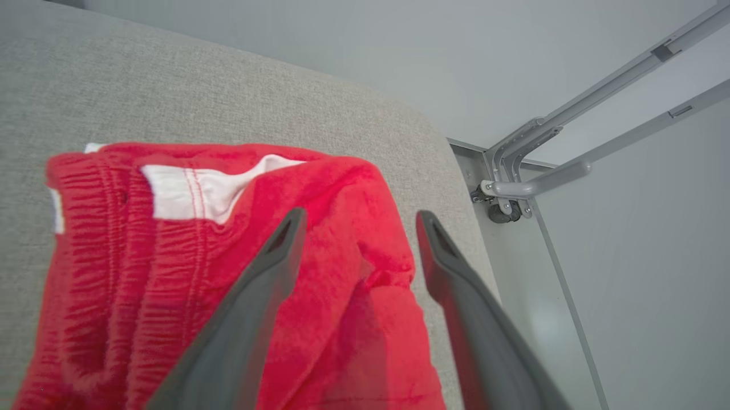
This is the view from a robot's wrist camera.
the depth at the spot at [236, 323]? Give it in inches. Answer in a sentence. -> Looking through the camera, the spot at [236, 323] is about 2.5 inches away.
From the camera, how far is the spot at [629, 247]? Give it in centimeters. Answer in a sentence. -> The range from the camera to the spot at [629, 247] is 61.8 centimeters.
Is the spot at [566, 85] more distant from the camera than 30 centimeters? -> Yes.
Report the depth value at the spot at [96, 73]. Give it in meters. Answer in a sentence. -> The distance between the lens and the spot at [96, 73] is 0.142 meters.
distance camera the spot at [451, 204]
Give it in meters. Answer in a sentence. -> Seen from the camera, the spot at [451, 204] lies at a depth of 0.234 meters.
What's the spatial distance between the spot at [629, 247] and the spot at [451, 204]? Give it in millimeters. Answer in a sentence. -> Taking depth into account, the spot at [629, 247] and the spot at [451, 204] are 671 millimeters apart.
